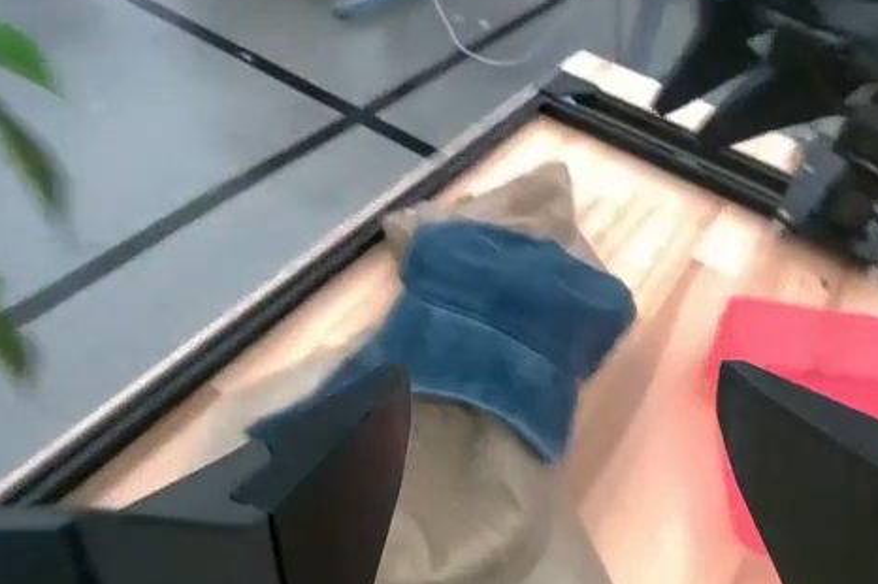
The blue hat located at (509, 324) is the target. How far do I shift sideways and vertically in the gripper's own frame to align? Move the gripper 0.014 m left and 0.108 m down.
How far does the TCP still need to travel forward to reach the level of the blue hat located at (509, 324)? Roughly 0.277 m ahead of the tips.
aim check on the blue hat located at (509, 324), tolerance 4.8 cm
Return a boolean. False
